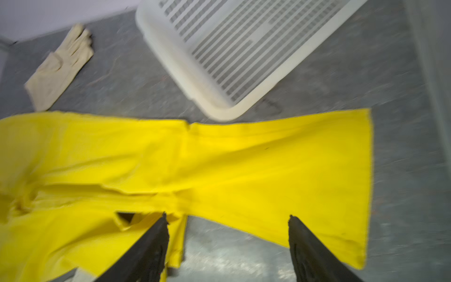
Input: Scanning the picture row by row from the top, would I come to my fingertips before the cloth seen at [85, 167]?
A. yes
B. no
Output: B
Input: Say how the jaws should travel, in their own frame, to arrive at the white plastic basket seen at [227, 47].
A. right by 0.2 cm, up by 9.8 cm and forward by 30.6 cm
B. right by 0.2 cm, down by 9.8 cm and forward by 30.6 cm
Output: A
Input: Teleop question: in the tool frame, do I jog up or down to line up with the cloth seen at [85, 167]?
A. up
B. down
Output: B
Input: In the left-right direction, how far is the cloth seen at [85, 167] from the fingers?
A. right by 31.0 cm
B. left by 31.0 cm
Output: B
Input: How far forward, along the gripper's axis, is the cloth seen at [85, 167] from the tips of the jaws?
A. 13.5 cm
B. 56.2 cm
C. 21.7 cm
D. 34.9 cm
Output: C
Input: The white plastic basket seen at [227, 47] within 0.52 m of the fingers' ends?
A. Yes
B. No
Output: A
